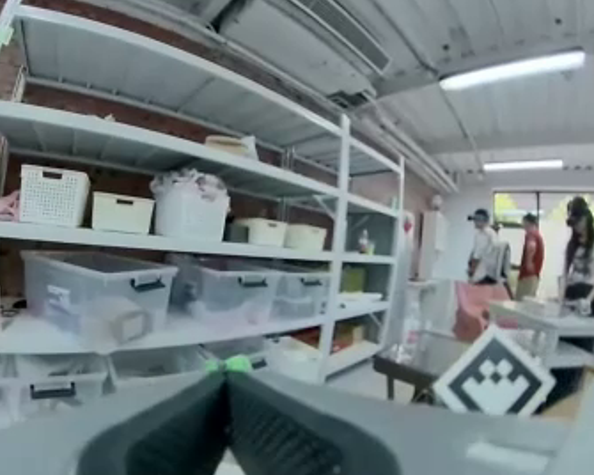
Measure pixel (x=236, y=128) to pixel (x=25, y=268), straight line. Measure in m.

around 1.593 metres

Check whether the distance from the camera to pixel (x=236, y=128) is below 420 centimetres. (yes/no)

yes

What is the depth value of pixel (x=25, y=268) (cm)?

around 75.0 centimetres

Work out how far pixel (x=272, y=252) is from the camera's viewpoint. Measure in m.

around 1.404 metres

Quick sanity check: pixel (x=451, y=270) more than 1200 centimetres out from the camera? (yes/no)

no

